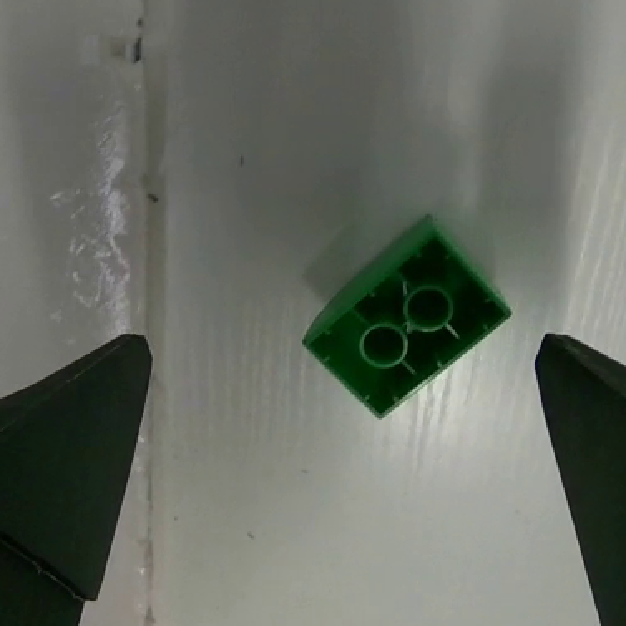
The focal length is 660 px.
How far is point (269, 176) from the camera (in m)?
0.18
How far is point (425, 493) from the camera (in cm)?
21.3
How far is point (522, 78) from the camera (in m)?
0.17
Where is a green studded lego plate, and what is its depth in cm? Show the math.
Pixel: (417, 306)
Edge pixels: (339, 376), (469, 263)
Apparent size = √((469 − 339)² + (376 − 263)²) = 172 px
True size ≈ 4.6 cm
Distance from the camera = focal length × true size ÷ apparent size = 660 × 4.6 ÷ 172 = 17.7 cm
